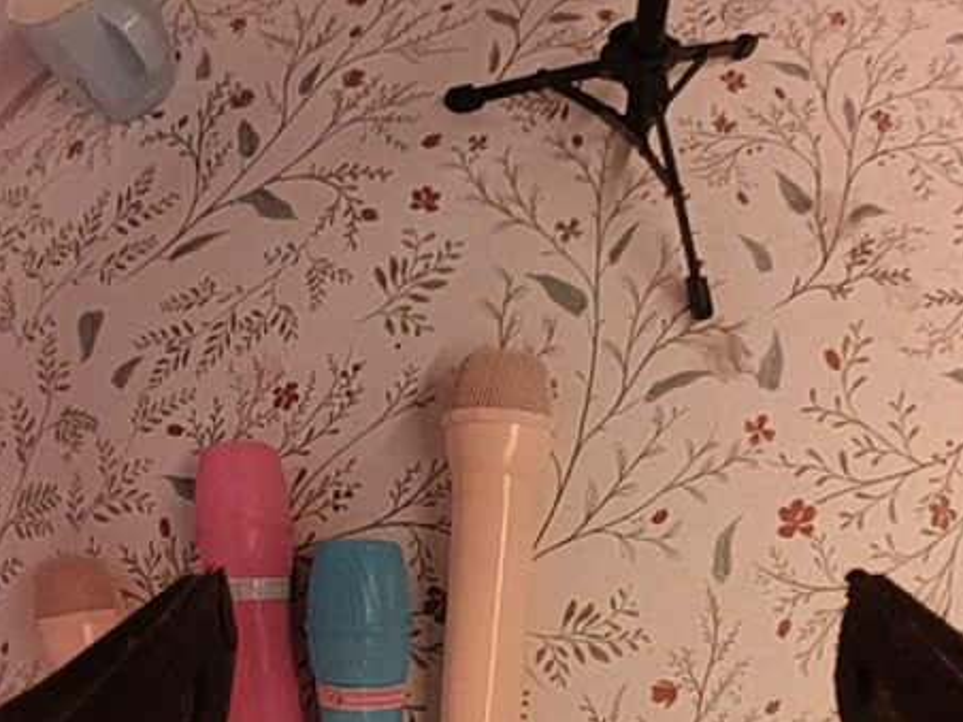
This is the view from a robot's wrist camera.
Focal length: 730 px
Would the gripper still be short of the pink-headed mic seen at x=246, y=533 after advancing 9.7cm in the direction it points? yes
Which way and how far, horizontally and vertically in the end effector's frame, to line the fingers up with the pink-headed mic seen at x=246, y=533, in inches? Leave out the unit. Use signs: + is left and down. [+4.7, +5.3]
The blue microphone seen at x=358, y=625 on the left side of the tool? yes
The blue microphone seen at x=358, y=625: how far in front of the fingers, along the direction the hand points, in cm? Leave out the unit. 10.6
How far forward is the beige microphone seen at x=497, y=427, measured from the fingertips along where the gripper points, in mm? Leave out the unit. 166
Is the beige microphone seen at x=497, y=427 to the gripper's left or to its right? left
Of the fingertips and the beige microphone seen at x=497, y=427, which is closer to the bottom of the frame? the fingertips
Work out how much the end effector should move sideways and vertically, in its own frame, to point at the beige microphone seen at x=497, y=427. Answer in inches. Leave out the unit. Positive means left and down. [+0.6, +3.8]
